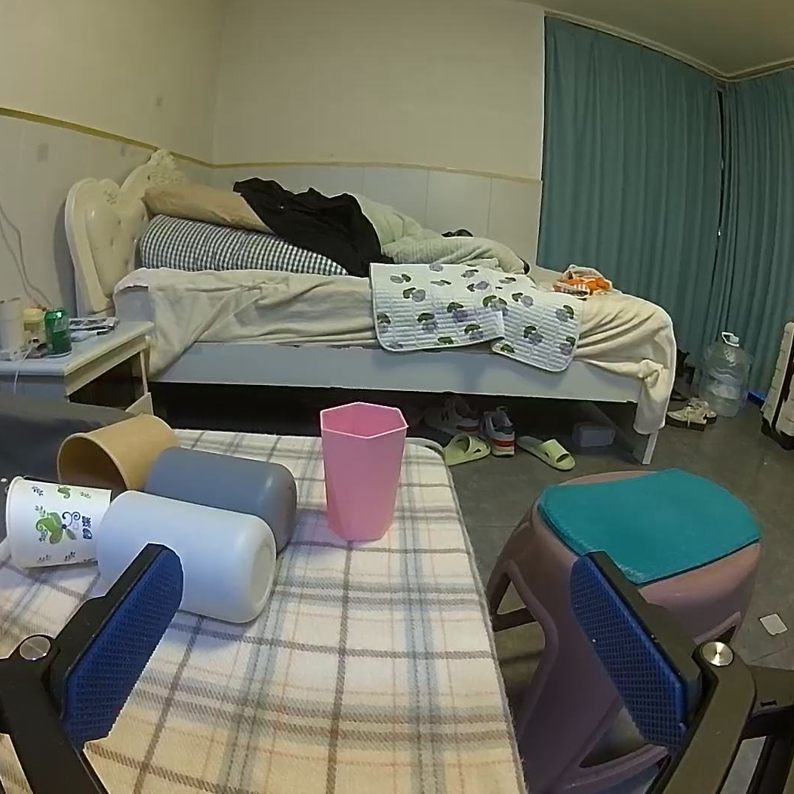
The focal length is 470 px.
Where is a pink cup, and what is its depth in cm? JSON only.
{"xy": [361, 472], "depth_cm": 33.3}
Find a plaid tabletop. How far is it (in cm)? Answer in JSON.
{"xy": [349, 664], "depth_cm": 24.4}
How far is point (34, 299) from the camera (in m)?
1.142
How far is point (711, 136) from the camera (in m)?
2.356
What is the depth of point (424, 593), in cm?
30.4
